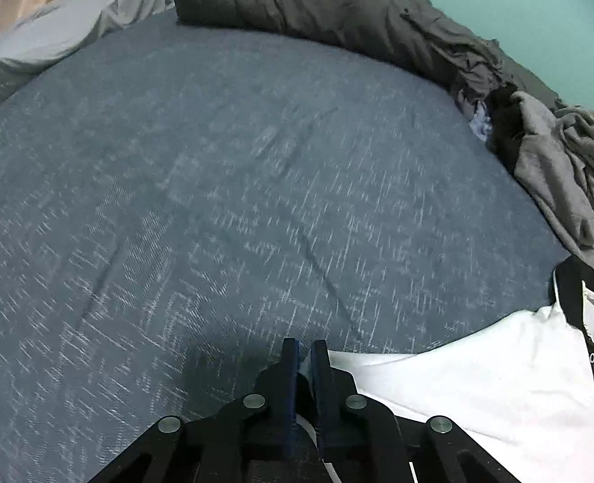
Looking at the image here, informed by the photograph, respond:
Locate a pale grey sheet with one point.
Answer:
(55, 35)

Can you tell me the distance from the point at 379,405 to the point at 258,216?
0.14 meters

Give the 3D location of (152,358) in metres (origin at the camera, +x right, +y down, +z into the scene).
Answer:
(-0.073, 0.056, 0.114)

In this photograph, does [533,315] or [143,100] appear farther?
[143,100]

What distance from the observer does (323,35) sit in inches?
15.42

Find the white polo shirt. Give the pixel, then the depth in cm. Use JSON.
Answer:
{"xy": [494, 389], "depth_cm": 12.0}

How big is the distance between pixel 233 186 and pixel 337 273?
0.09m

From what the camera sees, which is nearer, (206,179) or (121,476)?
(121,476)

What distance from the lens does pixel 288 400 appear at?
0.07 m

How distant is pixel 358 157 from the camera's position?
23.0 centimetres

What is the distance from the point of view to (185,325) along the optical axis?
128 mm

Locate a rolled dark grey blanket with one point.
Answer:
[324,8]

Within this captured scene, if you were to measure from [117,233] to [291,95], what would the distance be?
228mm

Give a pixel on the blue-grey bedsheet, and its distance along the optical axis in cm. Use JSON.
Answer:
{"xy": [211, 201], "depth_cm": 17.6}

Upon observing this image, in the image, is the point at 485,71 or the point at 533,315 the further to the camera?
the point at 485,71

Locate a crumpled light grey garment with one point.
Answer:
(570,183)

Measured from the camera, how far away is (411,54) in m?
0.38

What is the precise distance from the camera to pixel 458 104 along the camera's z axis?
15.15 inches

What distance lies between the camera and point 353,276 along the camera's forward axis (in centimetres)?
16.2

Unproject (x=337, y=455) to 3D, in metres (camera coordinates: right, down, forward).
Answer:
(0.010, 0.054, 0.054)

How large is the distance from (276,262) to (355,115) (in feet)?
0.67

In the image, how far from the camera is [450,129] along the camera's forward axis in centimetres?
31.8
